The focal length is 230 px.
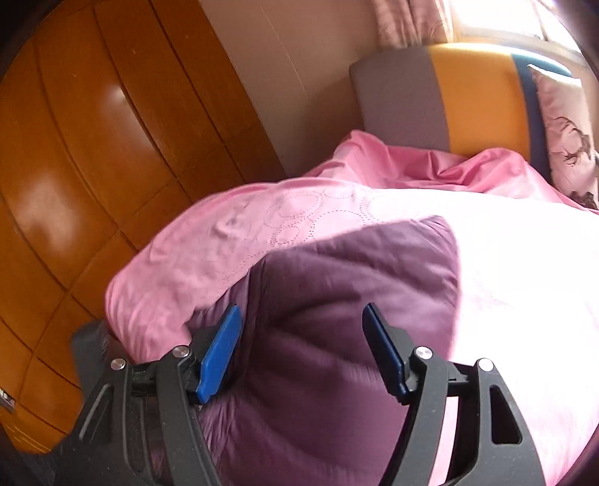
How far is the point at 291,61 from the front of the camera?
932 millimetres

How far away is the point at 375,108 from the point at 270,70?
2.349 feet

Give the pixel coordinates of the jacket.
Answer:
(337,318)

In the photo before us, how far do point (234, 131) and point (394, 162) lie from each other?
954 millimetres

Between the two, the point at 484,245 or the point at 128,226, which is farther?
the point at 128,226

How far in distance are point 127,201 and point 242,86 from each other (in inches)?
39.08

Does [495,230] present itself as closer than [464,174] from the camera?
Yes

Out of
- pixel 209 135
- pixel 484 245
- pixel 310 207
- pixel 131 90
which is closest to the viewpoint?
pixel 484 245

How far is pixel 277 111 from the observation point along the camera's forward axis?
123.3 centimetres

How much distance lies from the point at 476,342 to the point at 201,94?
1.461 meters

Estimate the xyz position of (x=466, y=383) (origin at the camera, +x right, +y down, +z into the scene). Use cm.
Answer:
(6.4, 5.1, 6.0)

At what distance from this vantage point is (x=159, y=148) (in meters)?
0.897

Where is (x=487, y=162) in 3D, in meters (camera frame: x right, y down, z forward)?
(0.630, -0.291, 0.540)

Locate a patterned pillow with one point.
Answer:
(565, 131)

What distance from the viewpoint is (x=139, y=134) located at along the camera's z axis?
0.777 metres

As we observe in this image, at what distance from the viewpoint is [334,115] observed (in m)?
1.056

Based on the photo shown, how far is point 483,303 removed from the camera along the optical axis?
219 mm

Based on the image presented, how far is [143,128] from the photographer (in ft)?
2.579

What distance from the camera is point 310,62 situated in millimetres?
892

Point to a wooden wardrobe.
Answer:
[75,187]
